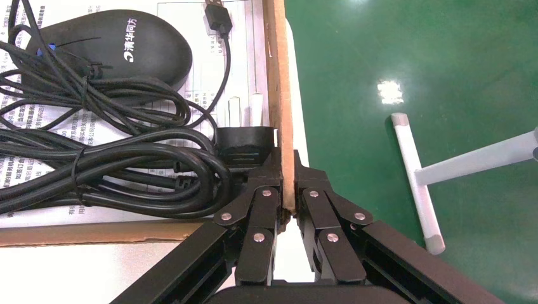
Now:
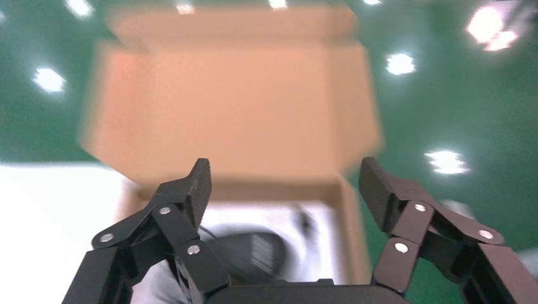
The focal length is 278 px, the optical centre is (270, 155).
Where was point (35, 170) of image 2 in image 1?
out of view
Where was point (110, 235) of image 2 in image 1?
on the gripper
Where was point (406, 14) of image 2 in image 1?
out of view
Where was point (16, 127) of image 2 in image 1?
out of view
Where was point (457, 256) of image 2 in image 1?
on the gripper
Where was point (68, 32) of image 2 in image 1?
out of view
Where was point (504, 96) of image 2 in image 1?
out of view
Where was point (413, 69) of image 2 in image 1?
out of view
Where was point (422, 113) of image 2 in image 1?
out of view
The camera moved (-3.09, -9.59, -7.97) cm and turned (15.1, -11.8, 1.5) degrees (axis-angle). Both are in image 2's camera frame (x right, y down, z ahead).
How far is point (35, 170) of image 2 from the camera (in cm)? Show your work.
Match in image 1: out of view, so can't triangulate
Estimated depth: about 35.5 cm
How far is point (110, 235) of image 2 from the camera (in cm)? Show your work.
Match in image 1: it moves with the camera, so can't triangulate
Estimated depth: about 9.3 cm
